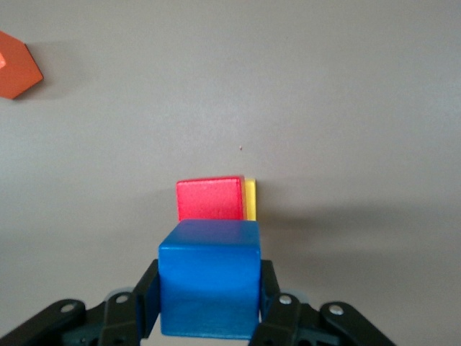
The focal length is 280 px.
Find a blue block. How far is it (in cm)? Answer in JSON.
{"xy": [209, 257], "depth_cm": 13.5}
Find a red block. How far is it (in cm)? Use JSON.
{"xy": [205, 197], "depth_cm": 19.8}
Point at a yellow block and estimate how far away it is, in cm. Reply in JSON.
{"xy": [250, 183], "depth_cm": 27.7}
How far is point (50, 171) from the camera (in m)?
0.32
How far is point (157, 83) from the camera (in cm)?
30.3
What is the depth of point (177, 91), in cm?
30.1
